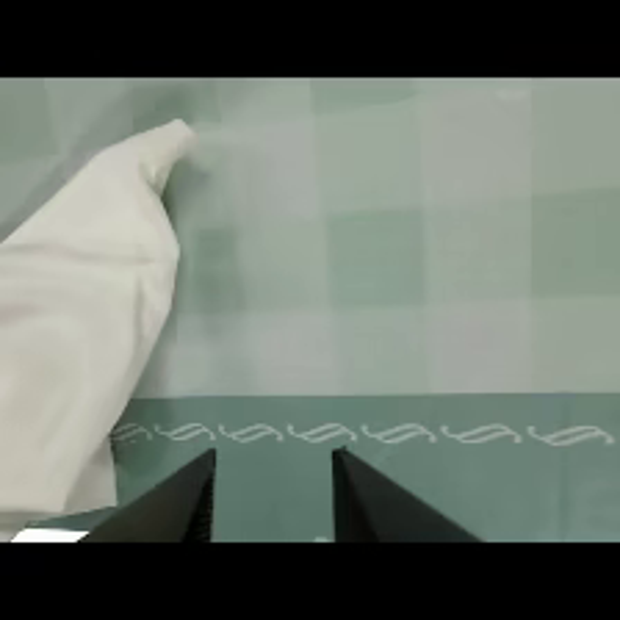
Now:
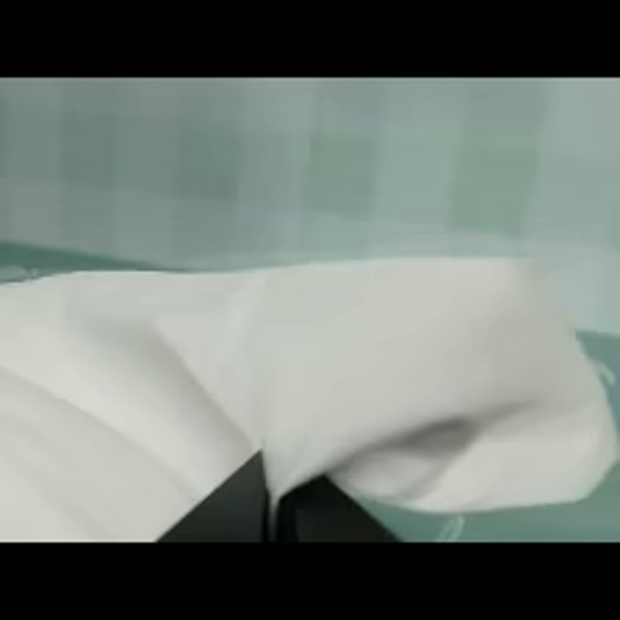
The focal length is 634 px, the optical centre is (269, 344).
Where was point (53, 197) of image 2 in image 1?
out of view
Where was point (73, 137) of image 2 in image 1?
out of view
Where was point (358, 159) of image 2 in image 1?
out of view
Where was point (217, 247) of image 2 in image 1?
out of view
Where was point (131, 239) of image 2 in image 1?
out of view
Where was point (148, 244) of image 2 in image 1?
out of view
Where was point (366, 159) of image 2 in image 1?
out of view
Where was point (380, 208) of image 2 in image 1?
out of view
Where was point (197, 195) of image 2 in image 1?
out of view
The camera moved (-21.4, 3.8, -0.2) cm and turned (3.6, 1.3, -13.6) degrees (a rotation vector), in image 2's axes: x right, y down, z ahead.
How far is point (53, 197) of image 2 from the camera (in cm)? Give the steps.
Match in image 1: out of view, so can't triangulate
Estimated depth ≈ 40.3 cm
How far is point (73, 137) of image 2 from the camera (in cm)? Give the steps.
Match in image 1: out of view, so can't triangulate
Estimated depth ≈ 39.1 cm
